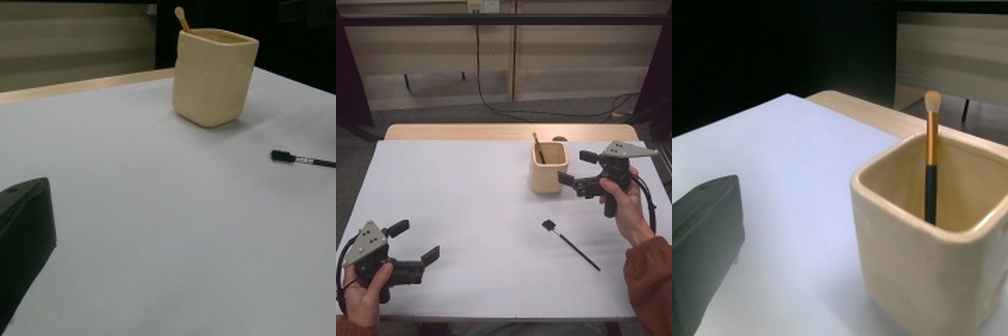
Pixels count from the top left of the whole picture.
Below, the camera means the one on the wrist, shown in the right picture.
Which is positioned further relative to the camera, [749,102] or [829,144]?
[749,102]

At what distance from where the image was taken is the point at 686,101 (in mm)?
816

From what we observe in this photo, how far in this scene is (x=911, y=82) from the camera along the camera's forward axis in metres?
1.681

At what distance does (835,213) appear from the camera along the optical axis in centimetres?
31.6

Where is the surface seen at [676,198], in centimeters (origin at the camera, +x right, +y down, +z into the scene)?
(-19.7, 3.6, 37.6)

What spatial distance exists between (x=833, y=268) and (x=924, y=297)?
0.112 m

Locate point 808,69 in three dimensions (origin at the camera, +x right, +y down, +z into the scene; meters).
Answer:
(-0.105, -0.334, 1.032)

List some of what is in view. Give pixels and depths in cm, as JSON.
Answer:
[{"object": "upright gold-and-black brush", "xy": [931, 159], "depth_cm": 19.7}]

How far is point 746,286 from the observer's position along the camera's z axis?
0.843 feet

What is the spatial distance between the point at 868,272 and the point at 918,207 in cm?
6.3

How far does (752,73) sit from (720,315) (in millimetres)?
795

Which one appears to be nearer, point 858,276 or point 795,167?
point 858,276

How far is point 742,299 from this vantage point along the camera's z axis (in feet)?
0.811

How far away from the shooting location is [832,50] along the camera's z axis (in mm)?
1072

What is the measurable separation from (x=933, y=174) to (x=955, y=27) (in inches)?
55.29

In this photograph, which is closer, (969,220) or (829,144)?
(969,220)

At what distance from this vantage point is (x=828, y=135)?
45.7 centimetres

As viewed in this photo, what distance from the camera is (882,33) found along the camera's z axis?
1.201m
